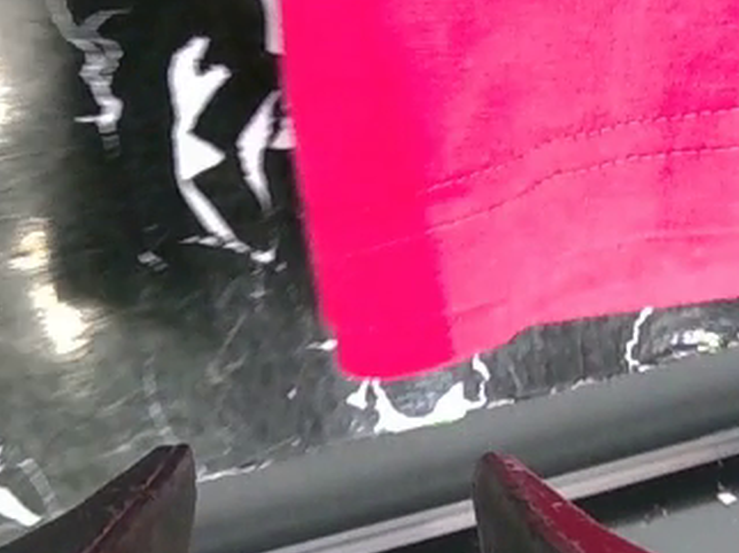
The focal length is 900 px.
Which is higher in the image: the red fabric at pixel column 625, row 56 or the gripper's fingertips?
The red fabric at pixel column 625, row 56 is higher in the image.
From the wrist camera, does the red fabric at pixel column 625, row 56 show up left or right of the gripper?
I'm going with right.
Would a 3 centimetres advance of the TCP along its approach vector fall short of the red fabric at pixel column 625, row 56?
Yes.
